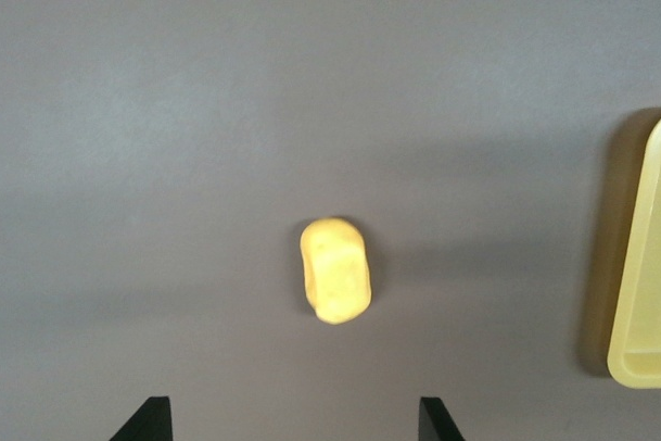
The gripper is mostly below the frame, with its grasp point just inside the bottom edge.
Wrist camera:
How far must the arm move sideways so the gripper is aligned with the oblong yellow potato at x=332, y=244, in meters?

Approximately 0.019 m to the right.

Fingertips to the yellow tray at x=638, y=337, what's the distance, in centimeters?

40.6 cm away.

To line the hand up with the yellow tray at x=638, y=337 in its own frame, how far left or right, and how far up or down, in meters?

Move 0.322 m to the right and 0.030 m down.

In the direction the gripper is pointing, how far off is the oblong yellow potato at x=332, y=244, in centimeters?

Approx. 19.3 cm.

